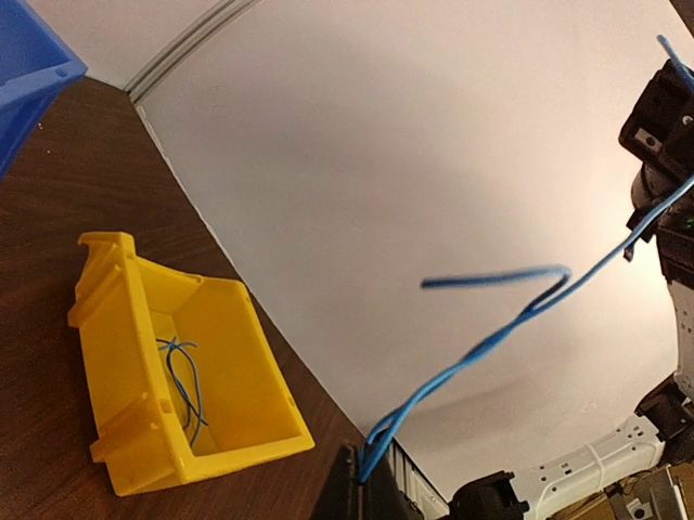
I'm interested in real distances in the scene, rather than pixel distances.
Length of the straight line joining the point at (292, 54) and the point at (549, 146)? Don't use digits.
sixteen inches

How far from the camera would you say the point at (440, 485) is? Don't use digits.
twenty-three inches

Range to the point at (549, 146)? Don't use digits.
nineteen inches

Find the depth of the point at (299, 141). Don't use digits.
twenty inches

How far is the point at (416, 502) from where the picture was taken? Don't use digits.
nineteen inches

How far back from the lens is the point at (556, 419)? Don't use digits.
twenty-one inches

